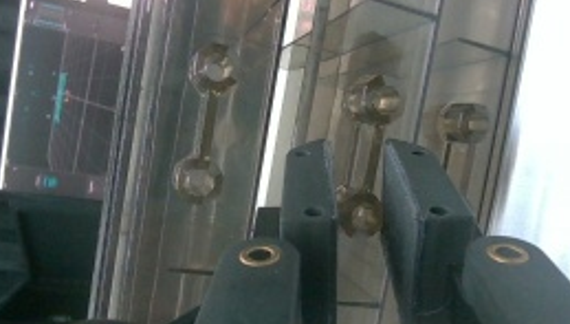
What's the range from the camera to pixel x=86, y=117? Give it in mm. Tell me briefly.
Measured from the camera, pixel x=86, y=117 is 1507 millimetres away.
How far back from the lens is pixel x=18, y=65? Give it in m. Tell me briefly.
From the viewpoint of this photo, pixel x=18, y=65 is 1.495 metres away.
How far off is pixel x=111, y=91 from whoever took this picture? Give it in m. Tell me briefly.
Measured from the camera, pixel x=111, y=91 is 1.515 metres away.
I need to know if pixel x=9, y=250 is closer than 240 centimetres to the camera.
Yes
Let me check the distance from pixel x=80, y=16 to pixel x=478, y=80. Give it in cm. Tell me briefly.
The direct distance between pixel x=80, y=16 and pixel x=478, y=80 works out to 158.4 centimetres.
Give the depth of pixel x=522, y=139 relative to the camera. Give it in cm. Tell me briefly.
Pixel x=522, y=139 lies at roughly 13.1 centimetres from the camera.
